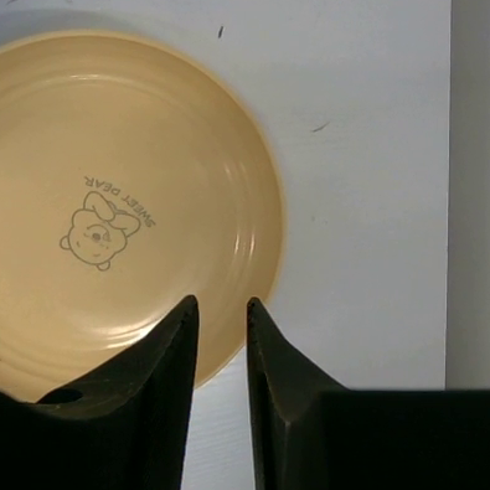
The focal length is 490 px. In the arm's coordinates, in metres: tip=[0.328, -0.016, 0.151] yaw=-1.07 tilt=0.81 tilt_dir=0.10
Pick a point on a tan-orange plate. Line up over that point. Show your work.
Tan-orange plate: at (82, 181)
Where the gripper would land: (139, 248)
Gap right in the image ≈ -0.029 m
Gap up in the image ≈ 0.037 m
Image right, in the arm's axes = (cos(yaw), sin(yaw)) = (cos(-1.07), sin(-1.07)) = (0.480, -0.877)
Image up, in the arm's axes = (-sin(yaw), cos(yaw)) = (0.877, 0.480)
Move = gap right * image right + gap up * image up = -0.029 * (0.480, -0.877) + 0.037 * (0.877, 0.480) = (0.019, 0.043) m
Target = tip + move = (0.328, -0.016) + (0.019, 0.043) = (0.347, 0.027) m
Distance to move = sqrt(0.019^2 + 0.043^2) = 0.047 m
Already lined up (within 0.02 m)? 0.047 >= 0.02, so no
